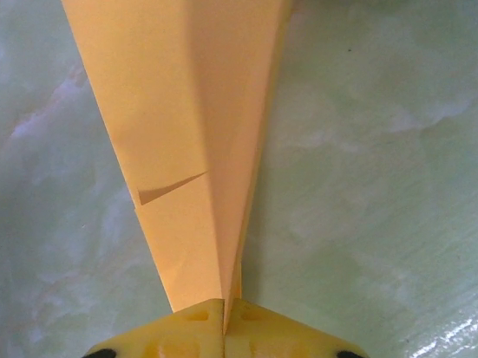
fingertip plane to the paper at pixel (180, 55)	2 inches
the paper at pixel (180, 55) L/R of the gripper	left
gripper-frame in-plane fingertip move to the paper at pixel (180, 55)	1 inch left, then 2 inches up
